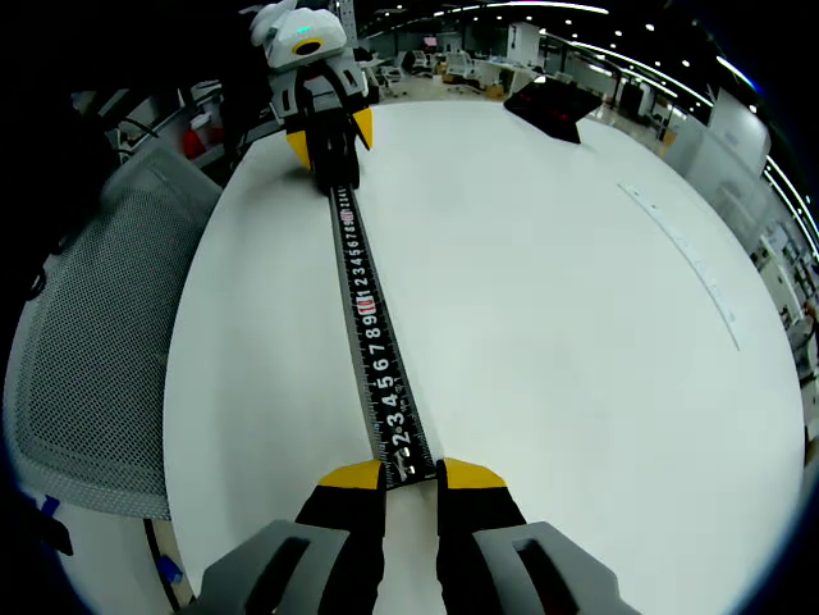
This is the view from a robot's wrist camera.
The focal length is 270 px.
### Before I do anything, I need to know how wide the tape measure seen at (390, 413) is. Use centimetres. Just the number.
2.7

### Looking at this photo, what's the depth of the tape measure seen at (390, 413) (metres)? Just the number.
0.131

